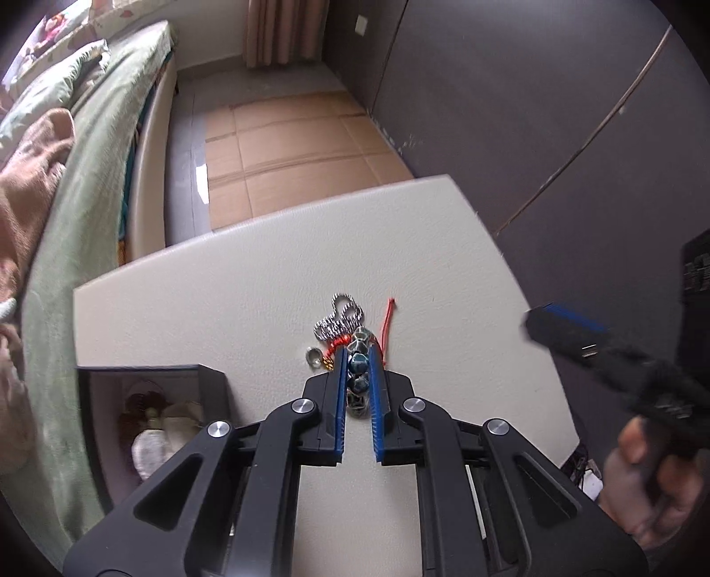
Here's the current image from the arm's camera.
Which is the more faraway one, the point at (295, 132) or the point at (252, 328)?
The point at (295, 132).
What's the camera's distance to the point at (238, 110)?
924mm.
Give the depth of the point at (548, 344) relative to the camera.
104mm.
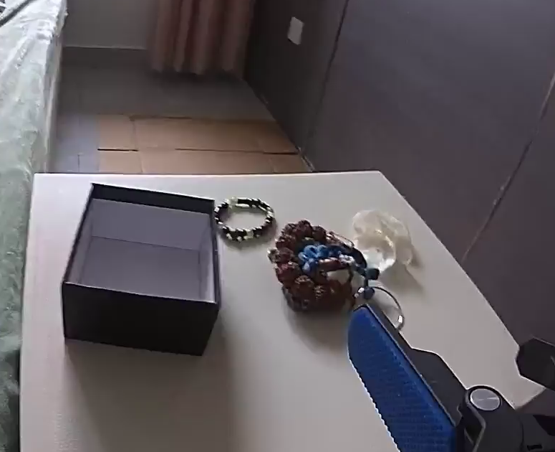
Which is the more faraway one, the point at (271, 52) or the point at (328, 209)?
The point at (271, 52).
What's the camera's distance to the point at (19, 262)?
328mm.
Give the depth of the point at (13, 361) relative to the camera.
256mm.
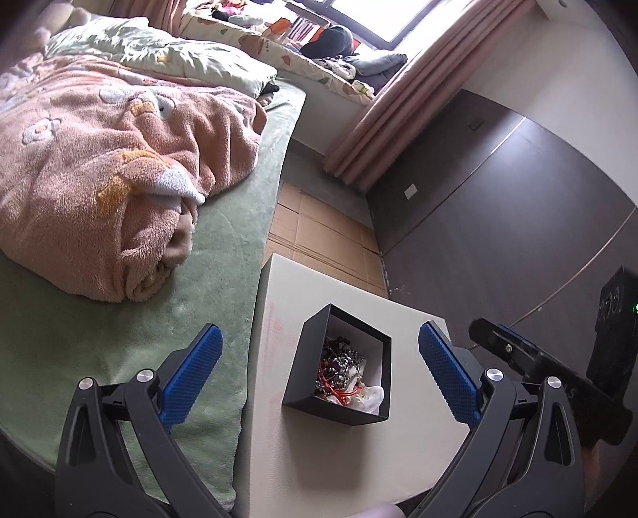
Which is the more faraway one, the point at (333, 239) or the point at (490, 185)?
The point at (333, 239).
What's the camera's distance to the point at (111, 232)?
164mm.
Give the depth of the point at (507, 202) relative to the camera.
794mm.
